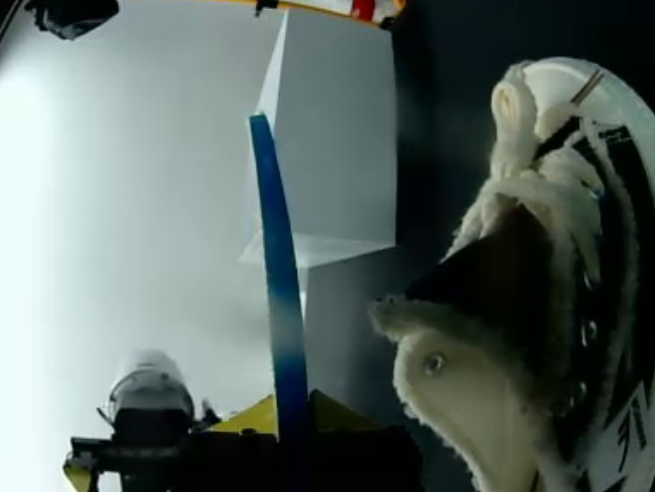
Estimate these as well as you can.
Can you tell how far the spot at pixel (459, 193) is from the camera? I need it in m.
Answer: 0.283 m
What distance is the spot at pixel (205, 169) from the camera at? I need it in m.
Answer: 1.514 m
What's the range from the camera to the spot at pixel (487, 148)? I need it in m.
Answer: 0.250 m
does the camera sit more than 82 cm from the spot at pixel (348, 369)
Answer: no
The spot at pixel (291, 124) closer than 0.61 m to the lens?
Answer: yes
